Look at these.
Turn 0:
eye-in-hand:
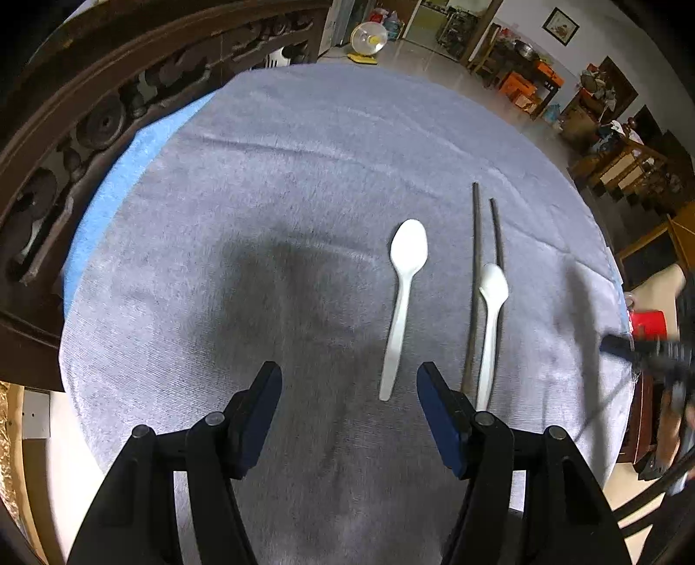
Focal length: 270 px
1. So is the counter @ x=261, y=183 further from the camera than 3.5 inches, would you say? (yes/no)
Yes.
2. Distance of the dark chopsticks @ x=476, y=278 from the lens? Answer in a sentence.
The estimated depth of the dark chopsticks @ x=476, y=278 from the camera is 8.6 inches.
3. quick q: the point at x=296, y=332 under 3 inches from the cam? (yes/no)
No.
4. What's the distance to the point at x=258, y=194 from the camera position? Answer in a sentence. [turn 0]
The distance between the lens and the point at x=258, y=194 is 7.7 inches.
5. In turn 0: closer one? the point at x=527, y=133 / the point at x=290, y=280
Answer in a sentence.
Comparing how far the point at x=527, y=133 and the point at x=290, y=280 are from the camera, the nearer is the point at x=290, y=280.
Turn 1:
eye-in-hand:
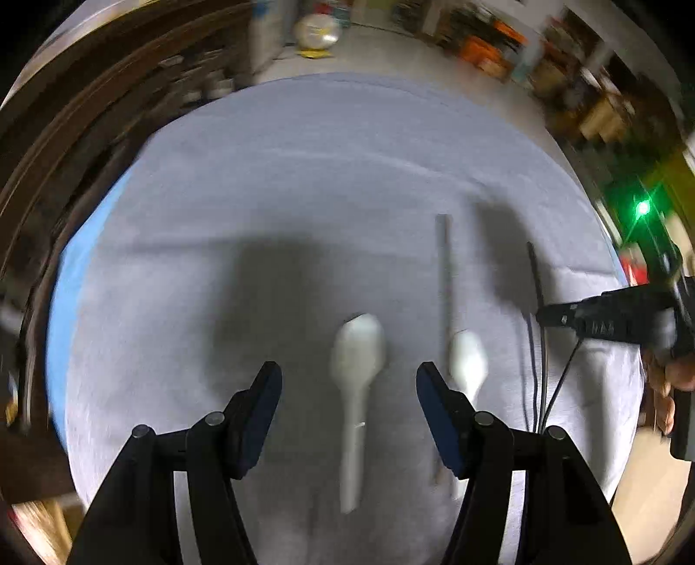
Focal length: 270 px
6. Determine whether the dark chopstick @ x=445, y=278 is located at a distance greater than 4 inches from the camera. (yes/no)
Yes.
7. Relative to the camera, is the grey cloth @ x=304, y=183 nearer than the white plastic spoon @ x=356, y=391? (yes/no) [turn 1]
No.
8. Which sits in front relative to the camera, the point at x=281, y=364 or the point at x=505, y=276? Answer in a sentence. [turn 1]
Of the point at x=281, y=364 and the point at x=505, y=276, the camera is closer to the point at x=281, y=364.
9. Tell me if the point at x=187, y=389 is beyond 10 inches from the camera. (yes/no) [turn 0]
No.
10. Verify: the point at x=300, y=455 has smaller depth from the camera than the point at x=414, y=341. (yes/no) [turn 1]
Yes.
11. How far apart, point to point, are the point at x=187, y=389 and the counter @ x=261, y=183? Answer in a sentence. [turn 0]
The vector from the point at x=187, y=389 to the counter @ x=261, y=183 has a length of 6.6 inches.
